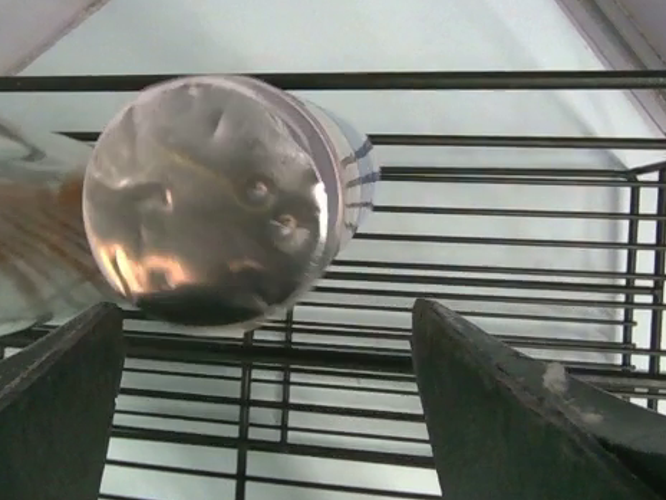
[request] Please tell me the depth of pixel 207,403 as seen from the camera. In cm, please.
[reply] 42.7 centimetres
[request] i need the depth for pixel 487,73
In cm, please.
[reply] 17.9 centimetres
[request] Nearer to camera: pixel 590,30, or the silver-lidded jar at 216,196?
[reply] the silver-lidded jar at 216,196
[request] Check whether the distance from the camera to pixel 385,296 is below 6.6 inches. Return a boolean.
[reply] false
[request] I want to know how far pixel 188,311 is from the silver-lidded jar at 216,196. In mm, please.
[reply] 25 millimetres
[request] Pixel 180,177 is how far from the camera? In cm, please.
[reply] 12.8 centimetres
